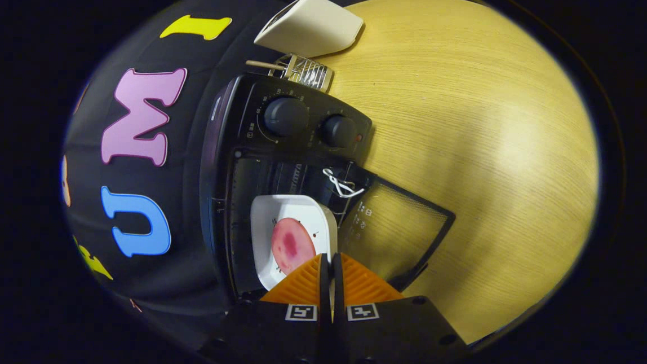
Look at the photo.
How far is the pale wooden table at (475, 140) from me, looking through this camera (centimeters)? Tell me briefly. Roughly 14.9 cm.
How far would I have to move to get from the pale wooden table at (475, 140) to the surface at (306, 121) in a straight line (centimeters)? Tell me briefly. Roughly 18.3 cm.
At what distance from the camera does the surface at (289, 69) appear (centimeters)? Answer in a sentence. The camera is 27.0 cm from the surface at (289, 69).
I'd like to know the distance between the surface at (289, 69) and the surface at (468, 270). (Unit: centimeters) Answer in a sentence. That's roughly 44.4 cm.
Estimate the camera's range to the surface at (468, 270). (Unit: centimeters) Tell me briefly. Looks like 14.6 cm.
